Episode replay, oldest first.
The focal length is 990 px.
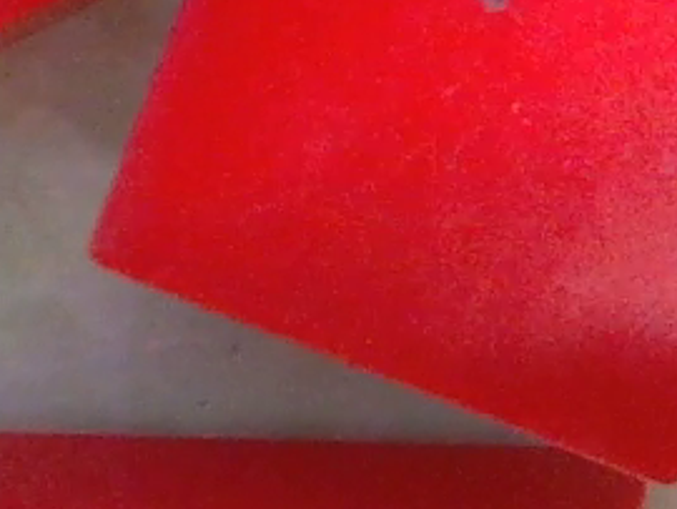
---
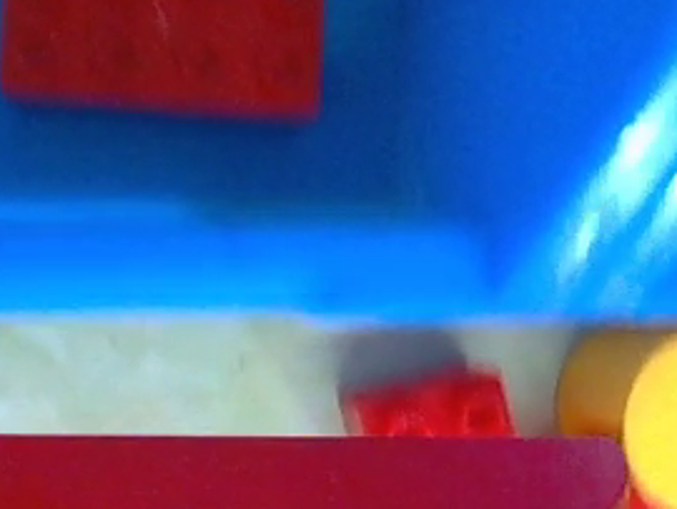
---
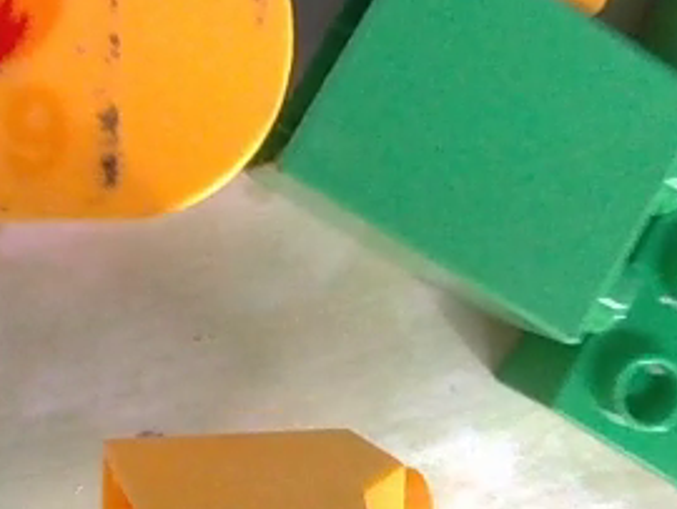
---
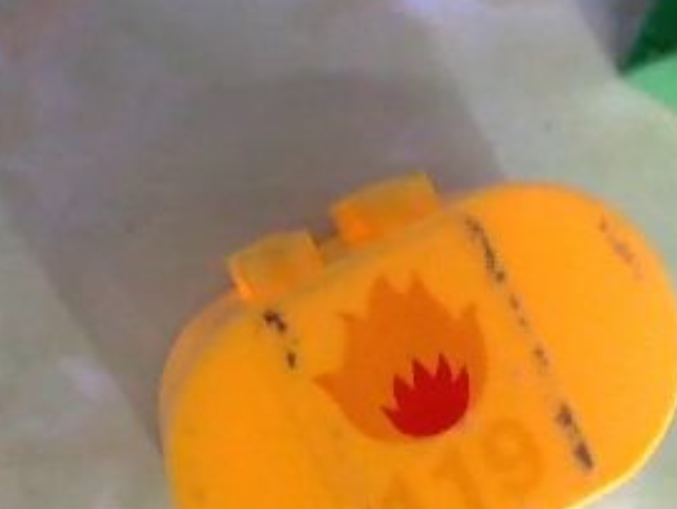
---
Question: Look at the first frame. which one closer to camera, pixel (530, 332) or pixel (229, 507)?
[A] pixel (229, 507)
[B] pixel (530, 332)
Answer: [B] pixel (530, 332)

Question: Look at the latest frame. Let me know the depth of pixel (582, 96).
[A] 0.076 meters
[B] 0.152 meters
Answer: [B] 0.152 meters

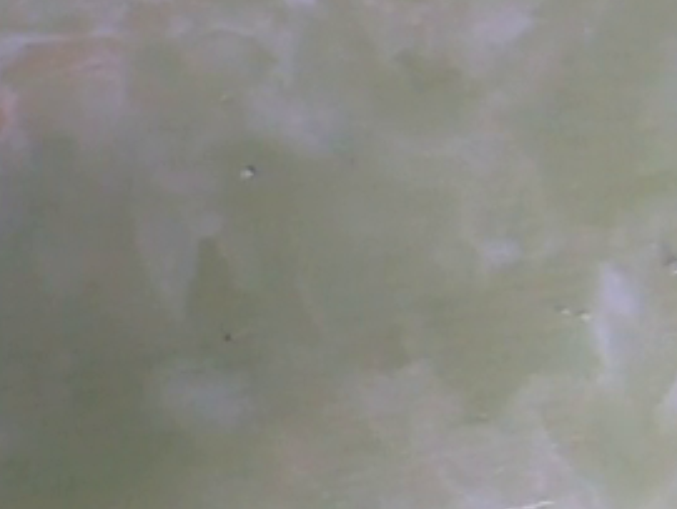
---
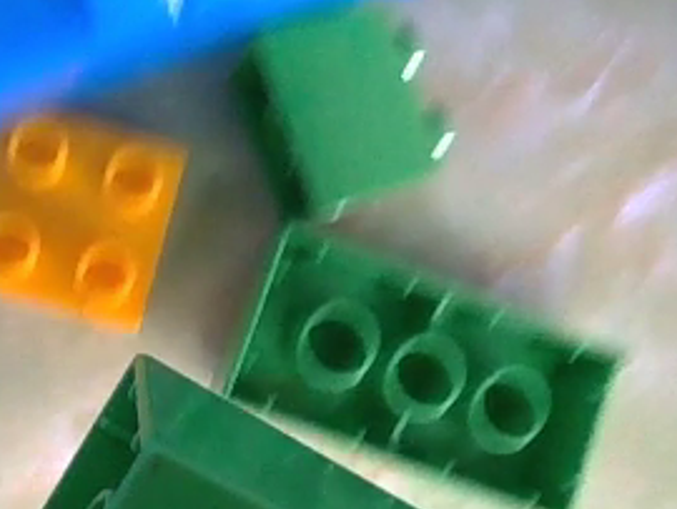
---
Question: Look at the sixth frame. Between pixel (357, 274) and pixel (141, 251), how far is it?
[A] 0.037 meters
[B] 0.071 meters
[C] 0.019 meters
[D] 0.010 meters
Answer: [A] 0.037 meters

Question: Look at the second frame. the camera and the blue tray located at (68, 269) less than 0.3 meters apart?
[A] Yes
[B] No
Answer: [A] Yes

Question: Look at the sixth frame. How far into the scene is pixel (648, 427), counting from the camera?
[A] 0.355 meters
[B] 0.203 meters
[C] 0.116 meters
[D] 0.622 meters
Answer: [B] 0.203 meters

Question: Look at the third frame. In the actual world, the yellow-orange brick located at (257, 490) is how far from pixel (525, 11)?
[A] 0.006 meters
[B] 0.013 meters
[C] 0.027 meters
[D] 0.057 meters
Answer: [D] 0.057 meters

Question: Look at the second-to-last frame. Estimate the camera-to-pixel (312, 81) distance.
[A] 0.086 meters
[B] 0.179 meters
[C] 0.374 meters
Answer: [B] 0.179 meters

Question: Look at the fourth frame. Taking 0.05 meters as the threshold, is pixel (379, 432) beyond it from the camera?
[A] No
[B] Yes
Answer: [B] Yes

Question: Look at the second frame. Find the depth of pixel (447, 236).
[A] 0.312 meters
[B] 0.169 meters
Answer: [B] 0.169 meters

